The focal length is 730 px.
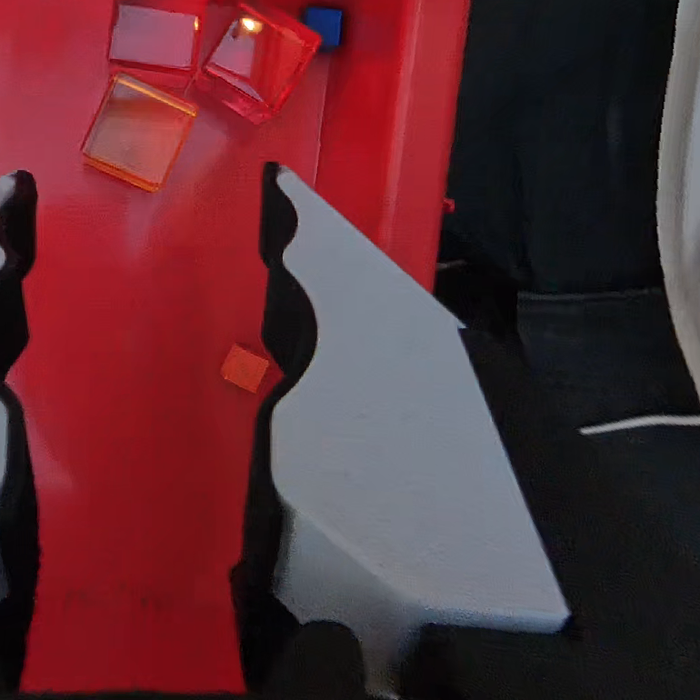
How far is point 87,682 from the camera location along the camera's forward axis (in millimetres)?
192

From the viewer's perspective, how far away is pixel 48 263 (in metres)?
0.203

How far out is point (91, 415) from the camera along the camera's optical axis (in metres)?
0.215

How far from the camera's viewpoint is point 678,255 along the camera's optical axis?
0.259 meters

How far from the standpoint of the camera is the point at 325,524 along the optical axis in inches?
2.91

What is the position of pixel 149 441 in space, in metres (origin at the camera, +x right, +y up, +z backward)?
(-0.063, -0.027, -0.222)

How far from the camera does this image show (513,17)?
339mm

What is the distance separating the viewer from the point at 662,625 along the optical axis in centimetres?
7.4

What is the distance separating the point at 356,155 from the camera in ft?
0.644

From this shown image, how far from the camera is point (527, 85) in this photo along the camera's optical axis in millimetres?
329

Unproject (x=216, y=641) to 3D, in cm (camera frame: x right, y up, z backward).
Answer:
(-4.2, -8.2, -22.3)
